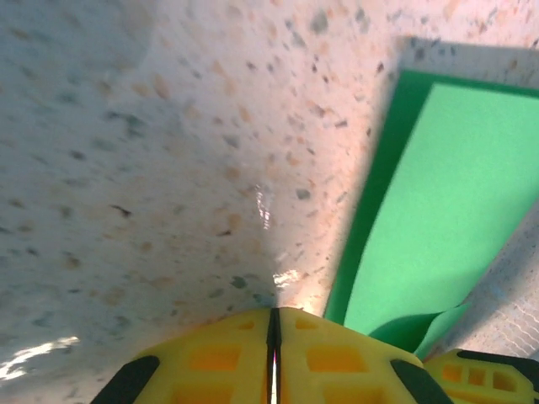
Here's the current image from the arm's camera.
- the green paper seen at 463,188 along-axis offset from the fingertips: 2.3 cm
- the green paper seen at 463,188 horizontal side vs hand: right
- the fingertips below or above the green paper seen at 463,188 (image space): below
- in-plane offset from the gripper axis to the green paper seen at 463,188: right by 5.7 cm and up by 3.2 cm
